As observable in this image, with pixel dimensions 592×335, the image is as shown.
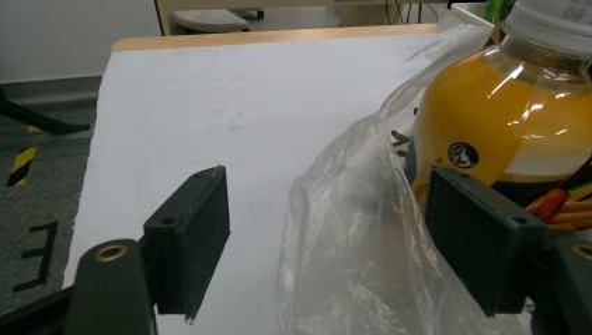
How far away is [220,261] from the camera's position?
7.56 inches

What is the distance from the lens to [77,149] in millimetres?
1073

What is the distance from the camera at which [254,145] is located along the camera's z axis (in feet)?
0.897

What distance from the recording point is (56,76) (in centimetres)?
122.0

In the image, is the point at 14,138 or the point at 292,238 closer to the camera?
the point at 292,238

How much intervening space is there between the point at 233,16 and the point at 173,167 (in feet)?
5.757

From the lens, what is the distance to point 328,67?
0.388m

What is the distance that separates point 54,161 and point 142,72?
0.939m

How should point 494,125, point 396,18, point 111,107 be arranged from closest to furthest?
point 494,125 < point 111,107 < point 396,18

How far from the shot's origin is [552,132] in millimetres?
97

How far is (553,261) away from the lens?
0.060m

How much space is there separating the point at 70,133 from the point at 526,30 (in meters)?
1.373

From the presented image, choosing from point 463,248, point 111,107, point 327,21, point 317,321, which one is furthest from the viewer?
point 327,21

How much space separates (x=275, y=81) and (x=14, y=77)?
1358mm

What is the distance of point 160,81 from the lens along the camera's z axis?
333mm

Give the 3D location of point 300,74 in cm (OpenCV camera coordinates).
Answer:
(0.6, -11.2, 36.9)

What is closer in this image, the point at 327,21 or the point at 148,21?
the point at 148,21

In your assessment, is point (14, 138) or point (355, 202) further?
point (14, 138)

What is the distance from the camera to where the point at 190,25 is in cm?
171.6

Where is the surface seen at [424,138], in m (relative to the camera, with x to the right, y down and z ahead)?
(0.053, -0.012, 0.126)

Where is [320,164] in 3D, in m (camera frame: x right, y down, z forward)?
(0.020, -0.002, 0.253)

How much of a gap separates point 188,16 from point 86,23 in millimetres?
663

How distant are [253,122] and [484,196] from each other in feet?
0.797
